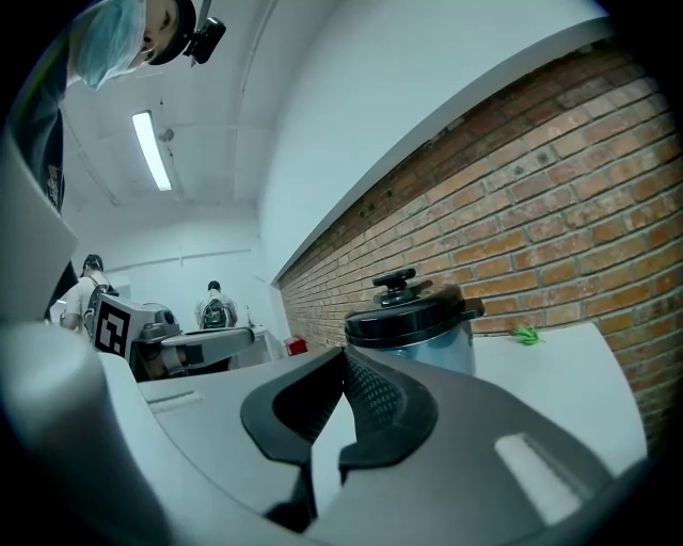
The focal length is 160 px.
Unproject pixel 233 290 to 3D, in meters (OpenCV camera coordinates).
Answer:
(-1.865, 0.376, 2.418)

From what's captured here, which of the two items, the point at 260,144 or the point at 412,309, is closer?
the point at 412,309

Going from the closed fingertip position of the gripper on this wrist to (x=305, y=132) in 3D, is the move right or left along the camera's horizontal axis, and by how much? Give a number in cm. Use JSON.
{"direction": "left", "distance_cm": 24.9}

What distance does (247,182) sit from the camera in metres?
2.456

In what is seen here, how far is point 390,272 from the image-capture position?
2.327ft

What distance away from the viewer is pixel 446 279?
503 mm

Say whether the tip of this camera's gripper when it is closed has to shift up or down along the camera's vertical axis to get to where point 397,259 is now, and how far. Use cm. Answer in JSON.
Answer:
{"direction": "up", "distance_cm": 9.1}

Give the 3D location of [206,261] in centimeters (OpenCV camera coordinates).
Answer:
(-234.8, -11.5, 228.8)

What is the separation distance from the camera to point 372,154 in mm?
504

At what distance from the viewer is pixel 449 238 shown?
47.6 cm

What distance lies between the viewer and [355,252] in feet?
2.911

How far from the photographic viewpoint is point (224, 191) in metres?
2.420

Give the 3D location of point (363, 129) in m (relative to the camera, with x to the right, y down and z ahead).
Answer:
(0.078, -0.541, 0.510)

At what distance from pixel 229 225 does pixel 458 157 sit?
342.7 cm

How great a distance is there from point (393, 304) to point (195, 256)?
128.26 inches

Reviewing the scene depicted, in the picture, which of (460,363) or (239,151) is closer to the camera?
(460,363)

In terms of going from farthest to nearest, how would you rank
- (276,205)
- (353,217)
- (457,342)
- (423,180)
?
(276,205), (353,217), (423,180), (457,342)

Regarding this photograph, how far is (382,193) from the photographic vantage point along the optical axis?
0.675 m

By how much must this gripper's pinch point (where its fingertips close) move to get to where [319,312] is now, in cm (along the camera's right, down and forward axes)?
(-20.4, 34.6, 130.1)

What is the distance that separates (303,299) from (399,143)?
1.602m

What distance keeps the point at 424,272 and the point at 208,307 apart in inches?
82.86

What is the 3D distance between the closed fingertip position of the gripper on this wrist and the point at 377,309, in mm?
178

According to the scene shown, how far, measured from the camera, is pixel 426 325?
204 millimetres

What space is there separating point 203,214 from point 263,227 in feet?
4.368

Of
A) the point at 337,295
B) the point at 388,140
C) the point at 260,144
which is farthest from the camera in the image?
the point at 260,144

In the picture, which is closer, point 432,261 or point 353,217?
point 432,261

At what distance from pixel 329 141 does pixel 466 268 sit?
83.9 centimetres
